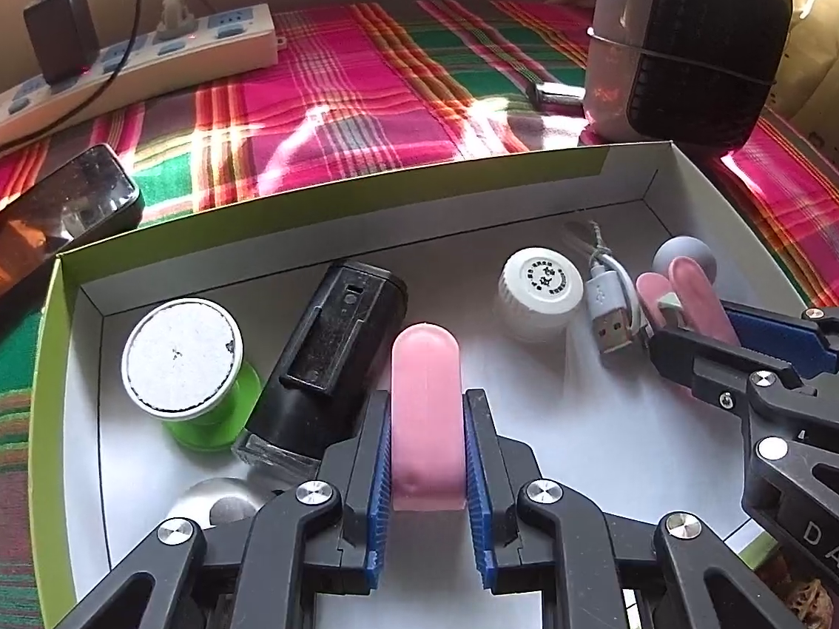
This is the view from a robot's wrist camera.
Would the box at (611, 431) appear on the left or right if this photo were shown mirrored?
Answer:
left
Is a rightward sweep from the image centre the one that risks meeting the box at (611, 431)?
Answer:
yes
